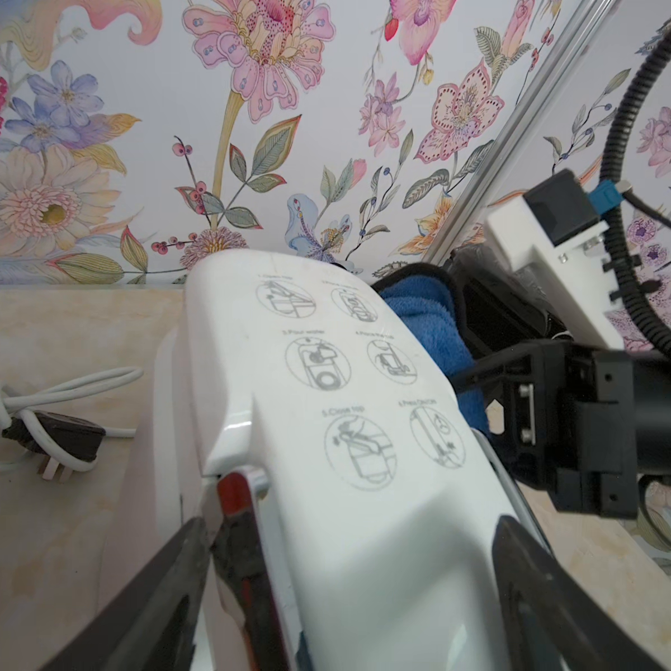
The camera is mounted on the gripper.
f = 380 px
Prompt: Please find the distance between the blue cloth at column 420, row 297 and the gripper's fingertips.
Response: 159mm from the fingertips.

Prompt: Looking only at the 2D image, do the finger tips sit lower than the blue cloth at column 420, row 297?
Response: Yes.

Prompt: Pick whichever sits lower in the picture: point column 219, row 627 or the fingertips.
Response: Point column 219, row 627 is lower in the picture.

